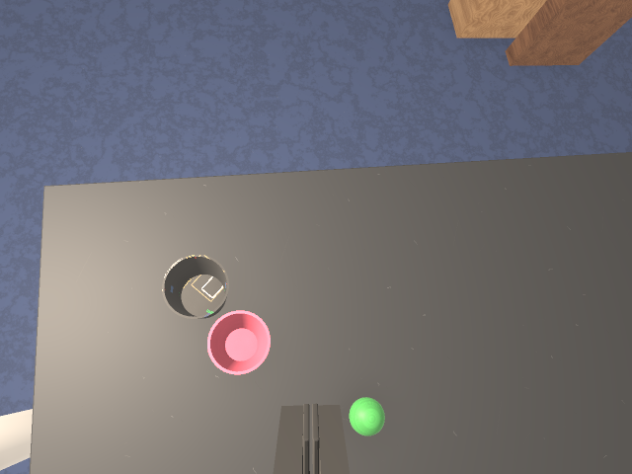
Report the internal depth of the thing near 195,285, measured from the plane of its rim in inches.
2.8 inches.
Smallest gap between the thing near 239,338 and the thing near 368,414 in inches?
5.0 inches.
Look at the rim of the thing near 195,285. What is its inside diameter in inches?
2.7 inches.
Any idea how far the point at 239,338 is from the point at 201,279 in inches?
3.5 inches.
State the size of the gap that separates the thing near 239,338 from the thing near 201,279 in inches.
0.5 inches.
